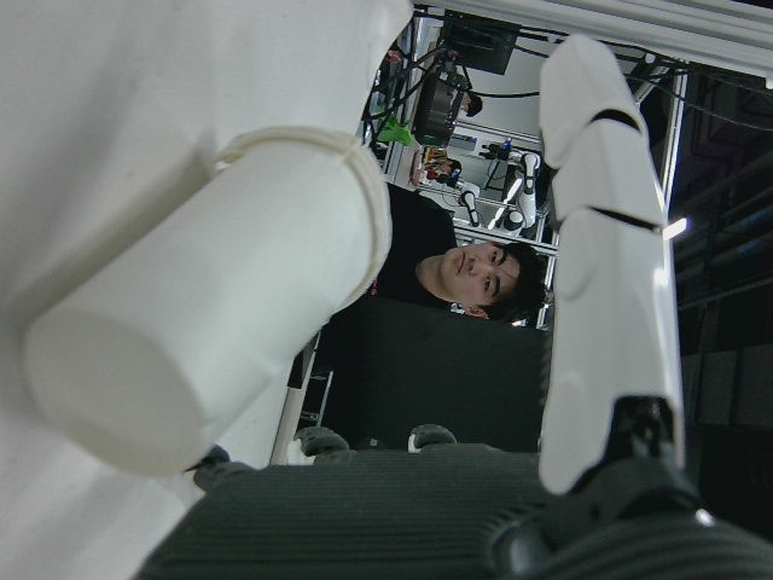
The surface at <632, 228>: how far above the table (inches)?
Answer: 4.8 inches
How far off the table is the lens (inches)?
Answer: 3.6 inches
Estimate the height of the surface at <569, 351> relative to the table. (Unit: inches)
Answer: 4.6 inches
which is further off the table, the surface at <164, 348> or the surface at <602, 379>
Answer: The surface at <602, 379>
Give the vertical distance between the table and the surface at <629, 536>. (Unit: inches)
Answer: 4.8 inches
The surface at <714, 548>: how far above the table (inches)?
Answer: 5.1 inches
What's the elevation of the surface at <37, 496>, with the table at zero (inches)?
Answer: 0.0 inches
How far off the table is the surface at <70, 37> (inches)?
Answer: 0.0 inches
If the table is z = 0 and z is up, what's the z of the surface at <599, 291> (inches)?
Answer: 4.7 inches
